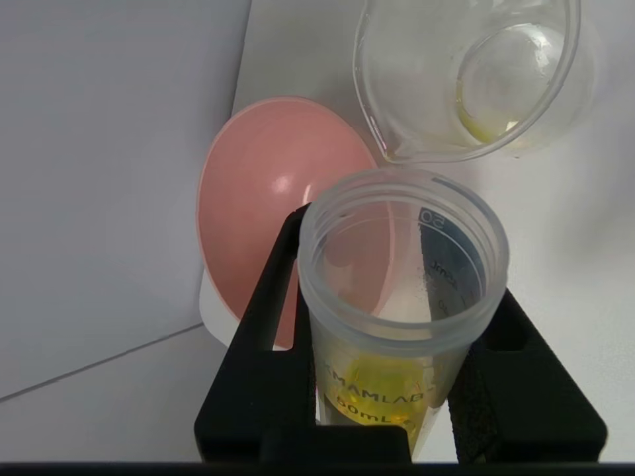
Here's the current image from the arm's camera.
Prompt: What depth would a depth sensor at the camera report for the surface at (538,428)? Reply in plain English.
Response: Along the camera's viewing axis, the surface at (538,428) is 6.3 centimetres out.

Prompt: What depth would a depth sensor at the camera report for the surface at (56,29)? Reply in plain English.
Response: Along the camera's viewing axis, the surface at (56,29) is 24.4 centimetres out.

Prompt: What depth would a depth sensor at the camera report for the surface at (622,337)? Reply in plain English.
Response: Along the camera's viewing axis, the surface at (622,337) is 22.5 centimetres out.

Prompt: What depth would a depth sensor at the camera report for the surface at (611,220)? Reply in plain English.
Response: Along the camera's viewing axis, the surface at (611,220) is 22.1 centimetres out.

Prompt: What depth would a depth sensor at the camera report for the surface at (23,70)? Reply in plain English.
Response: Along the camera's viewing axis, the surface at (23,70) is 24.0 centimetres out.

